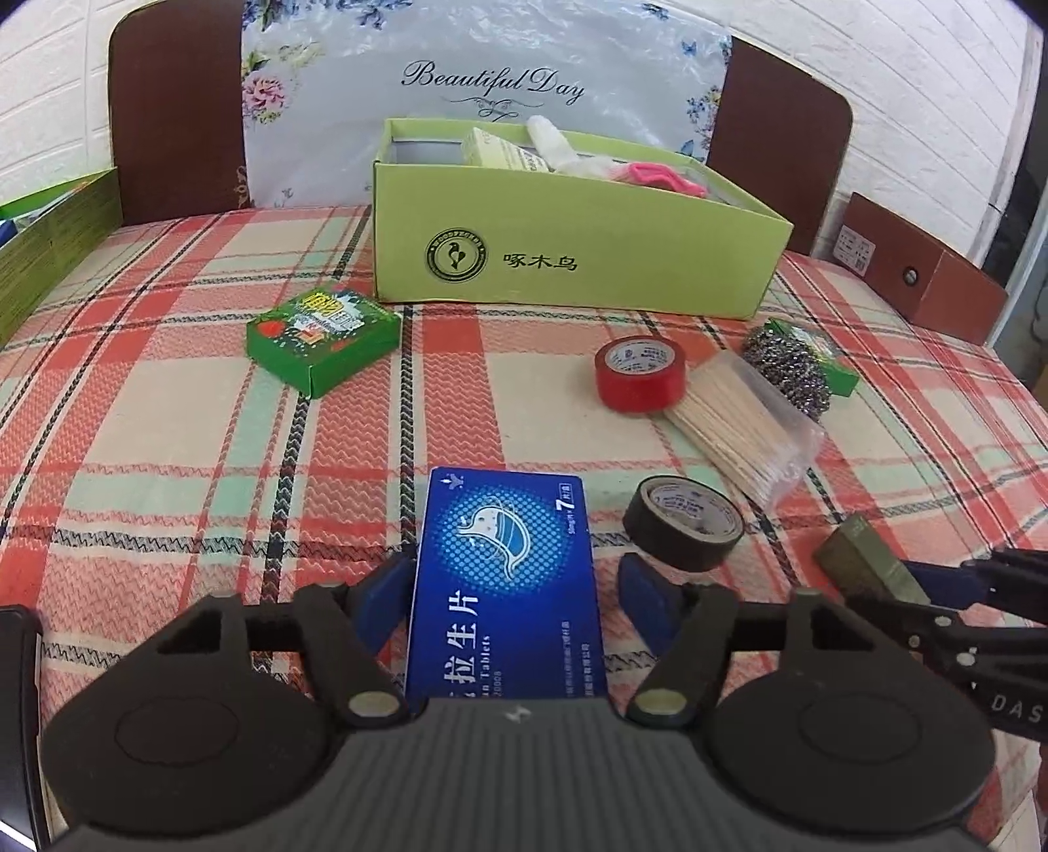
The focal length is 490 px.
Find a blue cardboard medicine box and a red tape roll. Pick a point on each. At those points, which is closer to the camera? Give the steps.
Blue cardboard medicine box: at (504, 611), depth ≈ 12.8 cm
Red tape roll: at (642, 374), depth ≈ 22.1 cm
Comparison: 12.8 < 22.1
Answer: blue cardboard medicine box
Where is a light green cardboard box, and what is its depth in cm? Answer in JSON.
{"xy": [456, 232], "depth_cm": 24.8}
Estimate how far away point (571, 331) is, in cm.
28.0
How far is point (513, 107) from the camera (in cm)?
37.9
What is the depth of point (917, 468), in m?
0.249
